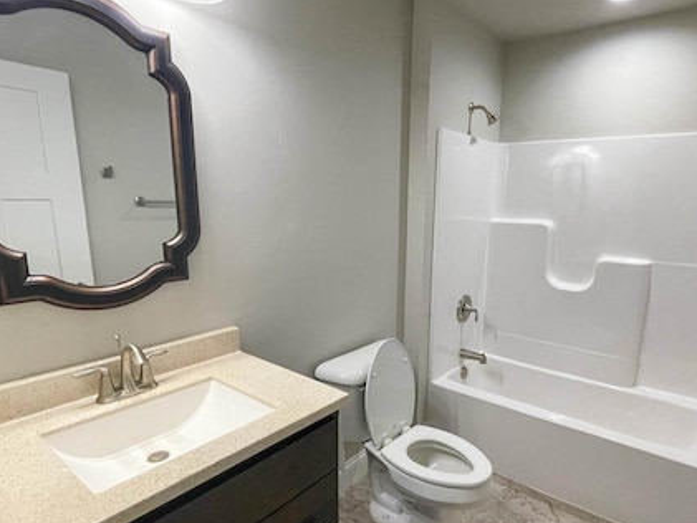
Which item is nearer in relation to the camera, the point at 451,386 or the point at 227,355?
the point at 227,355

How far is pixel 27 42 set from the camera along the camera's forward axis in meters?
1.16

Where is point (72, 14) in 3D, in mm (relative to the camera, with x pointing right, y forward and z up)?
(-679, 1218, 613)

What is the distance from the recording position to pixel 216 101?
1500mm

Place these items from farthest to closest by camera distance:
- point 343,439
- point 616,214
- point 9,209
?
point 616,214, point 343,439, point 9,209

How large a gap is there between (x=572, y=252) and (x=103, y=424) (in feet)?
7.92

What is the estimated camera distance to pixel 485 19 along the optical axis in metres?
2.38

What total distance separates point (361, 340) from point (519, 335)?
1198 millimetres

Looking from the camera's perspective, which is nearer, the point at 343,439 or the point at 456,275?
the point at 343,439

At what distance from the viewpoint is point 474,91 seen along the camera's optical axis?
8.10ft

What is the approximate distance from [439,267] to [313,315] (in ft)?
2.62

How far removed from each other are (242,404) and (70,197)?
71 cm

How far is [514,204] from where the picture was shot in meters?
2.72

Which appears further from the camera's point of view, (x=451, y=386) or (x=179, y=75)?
(x=451, y=386)

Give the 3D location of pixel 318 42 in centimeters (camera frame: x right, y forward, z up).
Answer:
(-10, 179, 85)

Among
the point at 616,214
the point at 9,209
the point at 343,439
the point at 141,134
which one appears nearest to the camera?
the point at 9,209

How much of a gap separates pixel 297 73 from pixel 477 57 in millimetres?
1262

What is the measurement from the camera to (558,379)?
2457 millimetres

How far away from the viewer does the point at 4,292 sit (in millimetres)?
1132

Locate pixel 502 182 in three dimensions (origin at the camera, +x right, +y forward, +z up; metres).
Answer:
(1.01, 2.76, 0.50)

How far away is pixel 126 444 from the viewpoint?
122 cm

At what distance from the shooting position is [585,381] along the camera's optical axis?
2.38 metres

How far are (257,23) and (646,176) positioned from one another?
203 centimetres
